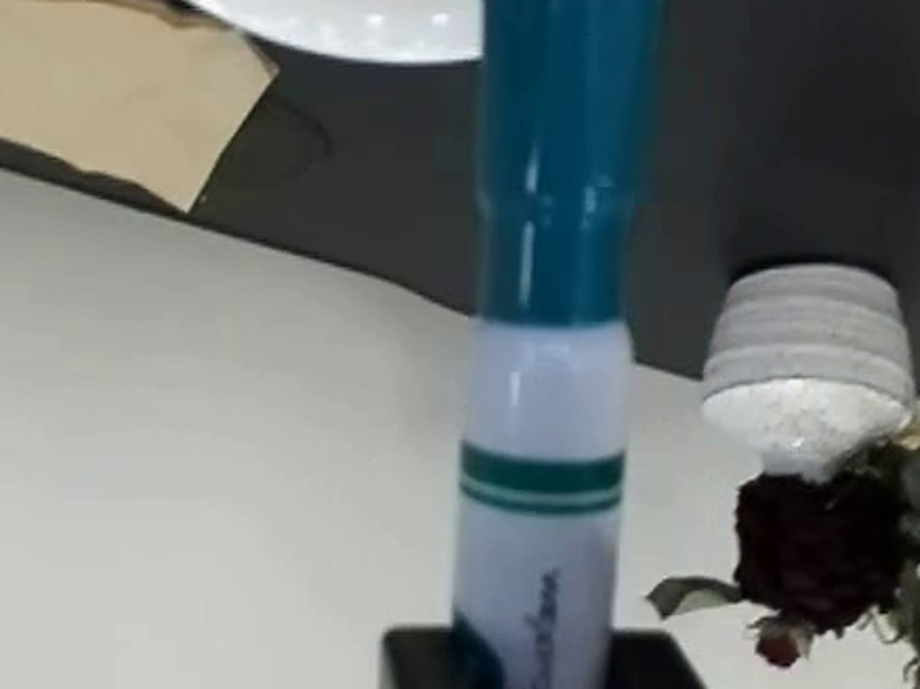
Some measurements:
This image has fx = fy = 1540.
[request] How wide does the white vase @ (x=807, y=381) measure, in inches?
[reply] 2.9 inches
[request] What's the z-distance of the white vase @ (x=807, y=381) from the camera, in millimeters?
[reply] 569 millimeters
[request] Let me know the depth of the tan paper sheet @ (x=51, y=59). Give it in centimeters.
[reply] 49.7 centimeters
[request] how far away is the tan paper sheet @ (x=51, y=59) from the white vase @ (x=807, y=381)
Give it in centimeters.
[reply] 29.5 centimeters
